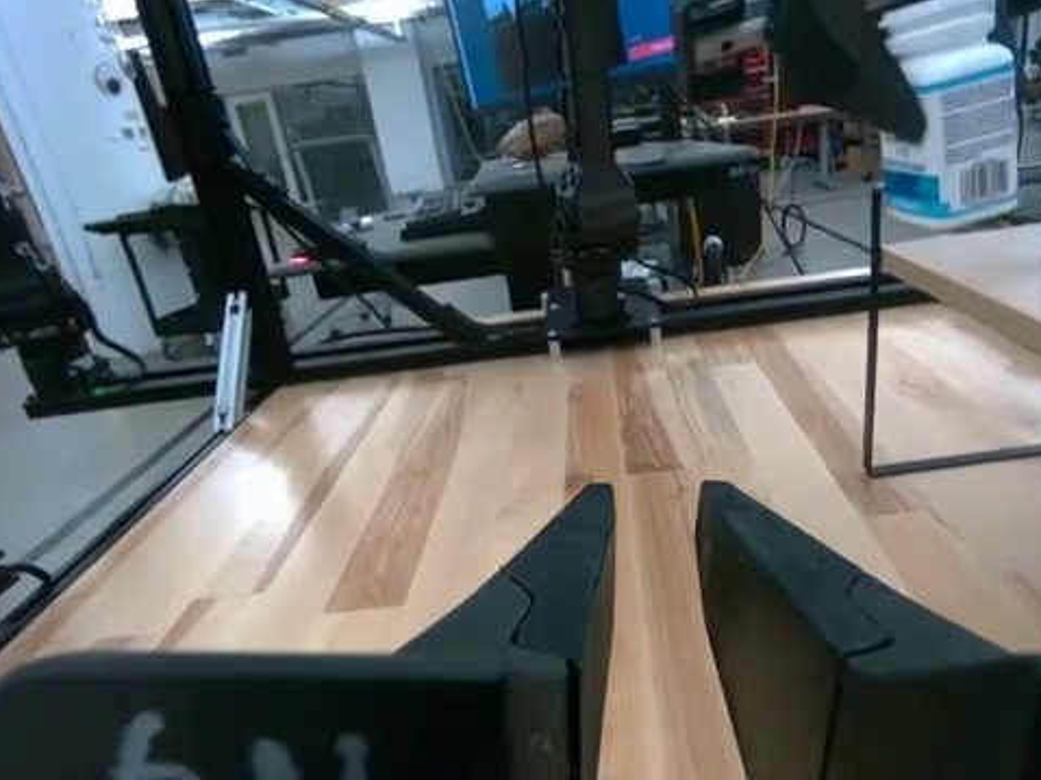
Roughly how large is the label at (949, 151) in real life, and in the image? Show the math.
True span ~ 5.2 cm
Opposite edges: (949, 81), (949, 218)
Apparent span = 218 - 81 = 137 px
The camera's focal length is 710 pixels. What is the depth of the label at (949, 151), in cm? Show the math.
Distance = focal length * true span / apparent span = 710 * 5.2 / 137 = 26.9 cm
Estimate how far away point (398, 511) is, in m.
0.484
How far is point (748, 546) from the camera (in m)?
0.086
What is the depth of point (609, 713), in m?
0.302
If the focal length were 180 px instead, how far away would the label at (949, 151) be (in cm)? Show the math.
Distance = focal length * true span / apparent span = 180 * 5.2 / 137 = 6.8 cm
